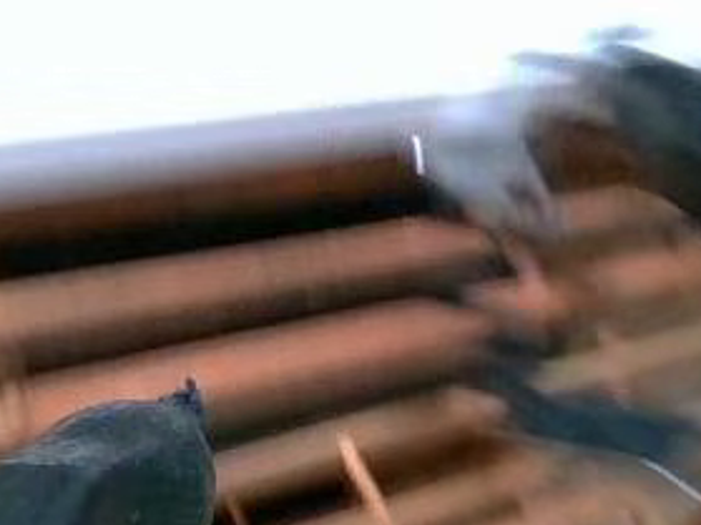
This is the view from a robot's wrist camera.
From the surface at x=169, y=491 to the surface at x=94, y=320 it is 17.6 cm.
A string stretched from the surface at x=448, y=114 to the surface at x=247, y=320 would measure 8.8 cm.
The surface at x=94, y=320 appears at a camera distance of 25.9 cm.
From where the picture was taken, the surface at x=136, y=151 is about 27.1 cm away.
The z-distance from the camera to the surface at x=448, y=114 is 30.8 cm.
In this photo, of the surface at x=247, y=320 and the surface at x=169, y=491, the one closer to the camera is the surface at x=169, y=491.
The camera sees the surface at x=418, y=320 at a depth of 28.7 cm.
